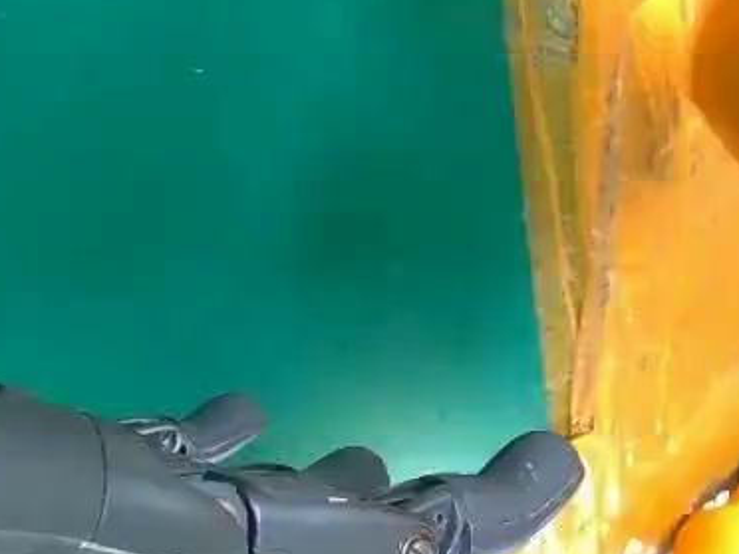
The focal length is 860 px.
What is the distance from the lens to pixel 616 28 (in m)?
0.323

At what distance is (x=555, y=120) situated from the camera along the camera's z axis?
330 millimetres

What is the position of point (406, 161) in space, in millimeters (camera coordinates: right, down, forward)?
(13, -40, 297)

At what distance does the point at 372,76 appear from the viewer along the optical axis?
27.3cm

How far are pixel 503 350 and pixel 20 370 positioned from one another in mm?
205

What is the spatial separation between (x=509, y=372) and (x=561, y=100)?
127 millimetres

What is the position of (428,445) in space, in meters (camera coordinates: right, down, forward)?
(0.026, 0.073, 0.378)

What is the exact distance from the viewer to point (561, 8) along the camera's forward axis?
306 mm

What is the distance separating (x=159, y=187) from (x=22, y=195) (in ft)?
0.125

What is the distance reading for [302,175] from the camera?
27.6cm

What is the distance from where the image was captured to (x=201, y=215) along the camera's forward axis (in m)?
0.260

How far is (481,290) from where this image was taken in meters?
0.352

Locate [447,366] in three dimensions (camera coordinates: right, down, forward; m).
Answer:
(0.033, 0.037, 0.361)

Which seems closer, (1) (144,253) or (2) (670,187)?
(1) (144,253)

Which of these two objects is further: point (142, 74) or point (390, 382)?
point (390, 382)

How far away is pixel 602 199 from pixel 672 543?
287 mm

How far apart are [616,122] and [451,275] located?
9.3 cm

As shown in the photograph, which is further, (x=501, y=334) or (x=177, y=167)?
(x=501, y=334)

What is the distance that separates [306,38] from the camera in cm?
25.4

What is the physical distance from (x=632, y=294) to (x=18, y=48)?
29.7 centimetres

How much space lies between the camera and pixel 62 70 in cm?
21.7
